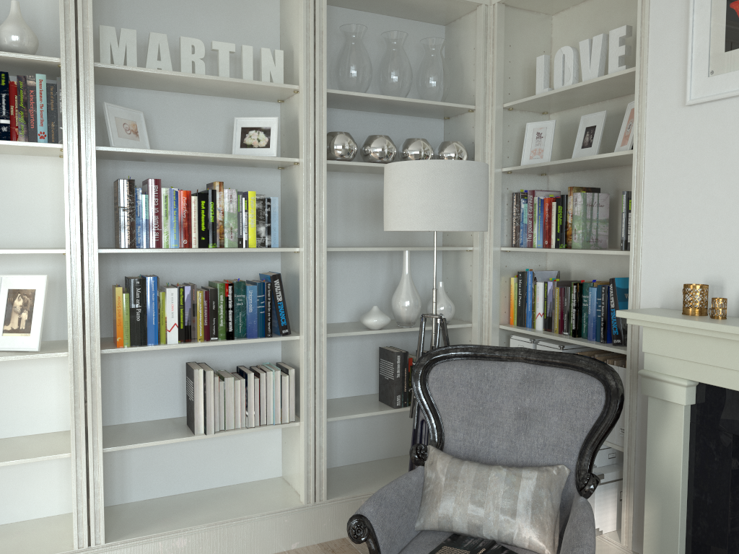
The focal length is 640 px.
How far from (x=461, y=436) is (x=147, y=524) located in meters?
1.44

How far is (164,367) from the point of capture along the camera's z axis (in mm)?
3026

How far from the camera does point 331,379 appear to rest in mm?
3421

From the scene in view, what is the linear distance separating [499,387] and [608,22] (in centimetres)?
190

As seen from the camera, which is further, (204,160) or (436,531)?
(204,160)

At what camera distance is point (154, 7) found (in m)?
2.91

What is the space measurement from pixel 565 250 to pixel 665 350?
0.82 meters

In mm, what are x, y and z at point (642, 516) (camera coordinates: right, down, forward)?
(1074, 943, 2515)

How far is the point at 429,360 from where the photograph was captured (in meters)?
2.49

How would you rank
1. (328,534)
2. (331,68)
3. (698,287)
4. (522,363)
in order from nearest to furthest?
1. (698,287)
2. (522,363)
3. (328,534)
4. (331,68)

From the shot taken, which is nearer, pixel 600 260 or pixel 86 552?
pixel 86 552

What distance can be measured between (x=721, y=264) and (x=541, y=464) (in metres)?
0.92

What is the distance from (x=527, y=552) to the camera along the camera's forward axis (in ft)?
6.82

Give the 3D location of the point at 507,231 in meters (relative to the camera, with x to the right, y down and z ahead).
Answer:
(0.73, -0.24, 3.38)

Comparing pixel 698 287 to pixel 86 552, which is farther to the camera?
pixel 86 552

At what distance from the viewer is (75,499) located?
2.53 m

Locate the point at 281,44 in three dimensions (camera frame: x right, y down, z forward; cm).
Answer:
(-44, -115, 317)

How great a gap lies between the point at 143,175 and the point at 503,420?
191 centimetres

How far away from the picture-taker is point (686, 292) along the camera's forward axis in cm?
218

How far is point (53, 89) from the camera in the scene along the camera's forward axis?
97.5 inches

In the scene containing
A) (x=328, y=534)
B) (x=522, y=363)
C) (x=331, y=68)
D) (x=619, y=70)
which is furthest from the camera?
(x=331, y=68)

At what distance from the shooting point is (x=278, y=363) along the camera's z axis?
3.10m

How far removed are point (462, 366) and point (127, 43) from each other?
1.91 metres
